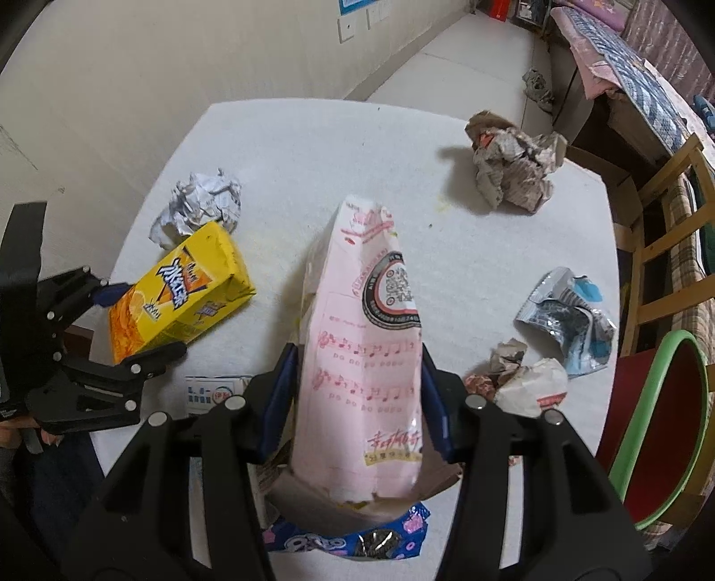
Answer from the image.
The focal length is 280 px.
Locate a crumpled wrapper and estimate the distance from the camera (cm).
(523, 384), 12.6 centimeters
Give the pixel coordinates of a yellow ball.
not in the image
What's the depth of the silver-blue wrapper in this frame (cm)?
15.5 centimeters
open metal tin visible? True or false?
false
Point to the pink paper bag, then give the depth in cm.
(370, 277), 11.6 centimeters
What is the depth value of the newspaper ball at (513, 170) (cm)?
17.5 centimeters
